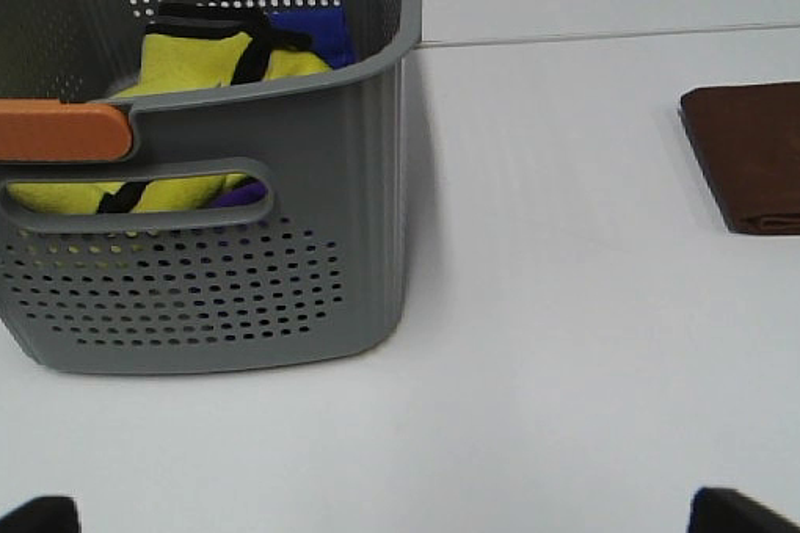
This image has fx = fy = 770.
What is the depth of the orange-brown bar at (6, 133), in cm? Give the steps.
True size ≈ 2.3 cm
Edges: (6, 160), (8, 98)
Apparent size = √((8 - 6)² + (160 - 98)²) = 62 px
Depth = focal length · true size / apparent size = 770 · 2.3 / 62 = 28.6 cm
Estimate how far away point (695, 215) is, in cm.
50.2
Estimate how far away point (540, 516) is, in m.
0.375
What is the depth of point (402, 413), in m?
0.416
